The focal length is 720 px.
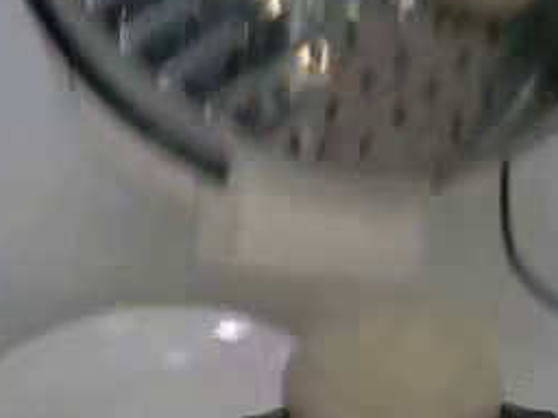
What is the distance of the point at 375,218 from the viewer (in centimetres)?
29.5

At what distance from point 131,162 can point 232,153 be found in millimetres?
195

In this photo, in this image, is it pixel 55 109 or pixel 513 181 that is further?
pixel 513 181

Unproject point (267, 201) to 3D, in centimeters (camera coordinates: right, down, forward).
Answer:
(-0.4, -0.3, 28.6)

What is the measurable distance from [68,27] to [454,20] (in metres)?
0.191

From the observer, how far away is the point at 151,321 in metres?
0.440

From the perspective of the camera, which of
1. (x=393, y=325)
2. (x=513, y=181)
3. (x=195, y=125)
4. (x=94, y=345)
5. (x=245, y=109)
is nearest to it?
(x=393, y=325)

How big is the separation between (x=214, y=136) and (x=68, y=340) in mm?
201

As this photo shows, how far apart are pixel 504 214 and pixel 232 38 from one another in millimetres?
271

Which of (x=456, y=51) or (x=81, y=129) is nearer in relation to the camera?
(x=456, y=51)

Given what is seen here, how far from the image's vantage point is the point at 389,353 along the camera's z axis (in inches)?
8.95

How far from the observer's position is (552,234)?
1.738ft

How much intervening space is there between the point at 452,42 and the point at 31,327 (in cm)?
29.2

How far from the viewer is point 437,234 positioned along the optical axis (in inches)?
20.07

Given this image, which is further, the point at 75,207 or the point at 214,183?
the point at 75,207

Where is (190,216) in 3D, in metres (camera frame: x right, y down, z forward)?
(-0.055, 0.006, 0.473)

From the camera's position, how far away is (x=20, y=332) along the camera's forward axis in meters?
0.441

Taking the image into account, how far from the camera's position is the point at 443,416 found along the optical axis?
0.218 meters

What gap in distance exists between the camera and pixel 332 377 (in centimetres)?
22.7

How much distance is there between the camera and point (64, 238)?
1.490 ft

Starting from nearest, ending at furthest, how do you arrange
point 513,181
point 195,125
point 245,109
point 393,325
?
1. point 393,325
2. point 195,125
3. point 245,109
4. point 513,181

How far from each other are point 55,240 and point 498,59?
0.918 ft

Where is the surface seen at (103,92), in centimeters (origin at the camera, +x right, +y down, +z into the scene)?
(-7.3, -4.9, 32.0)
